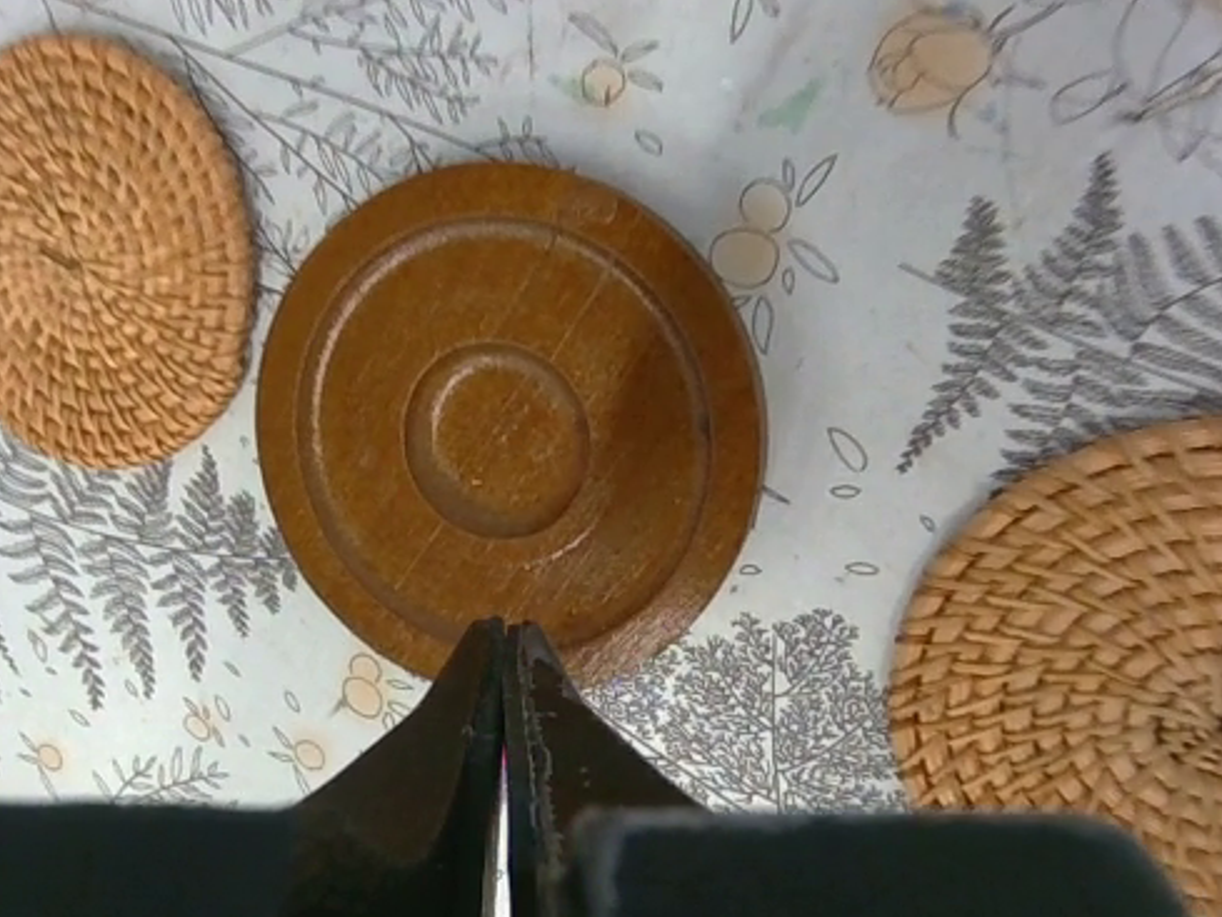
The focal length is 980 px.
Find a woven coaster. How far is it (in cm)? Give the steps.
Location: (88, 248)
Edge pixels: (87, 38), (87, 465)
Size in the image = 465 - 38 = 427 px
Physical size ≈ 9.8 cm
Depth = focal length * physical size / size in the image = 980 * 9.8 / 427 = 22.5 cm
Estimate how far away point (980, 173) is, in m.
0.17
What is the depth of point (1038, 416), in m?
0.17
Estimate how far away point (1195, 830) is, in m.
0.17
